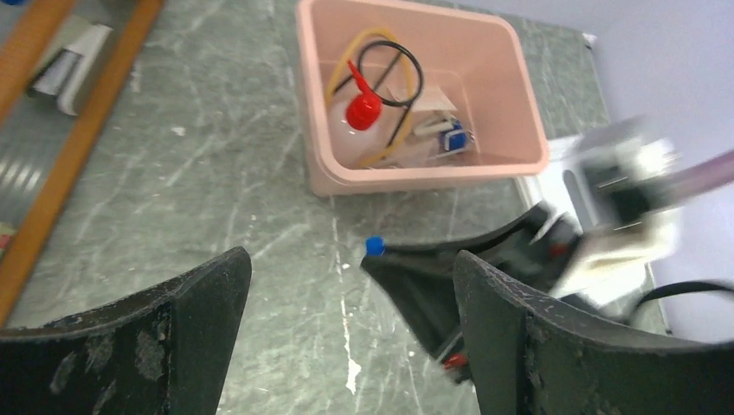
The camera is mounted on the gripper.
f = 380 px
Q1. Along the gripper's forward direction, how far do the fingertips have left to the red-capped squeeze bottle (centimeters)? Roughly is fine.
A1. 24 cm

